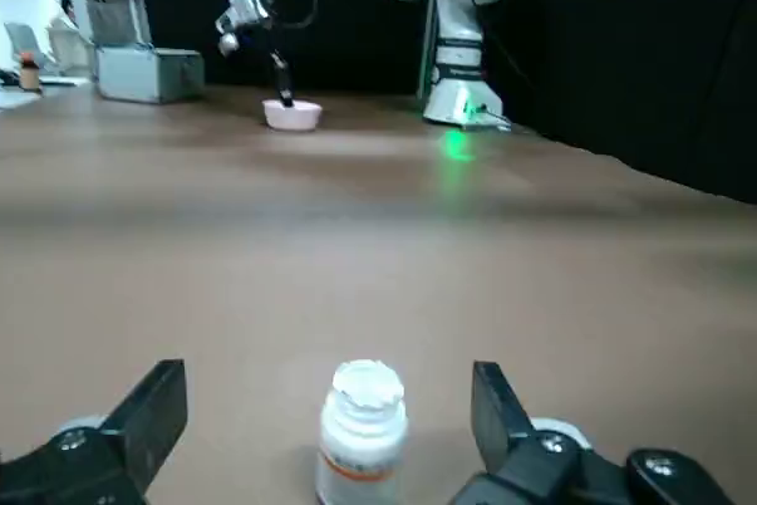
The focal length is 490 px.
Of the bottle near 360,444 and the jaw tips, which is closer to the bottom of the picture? the bottle near 360,444
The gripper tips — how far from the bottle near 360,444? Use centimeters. approx 4.5 cm
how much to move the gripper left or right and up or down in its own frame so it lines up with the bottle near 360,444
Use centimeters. 0.9 cm to the right, 3.9 cm down
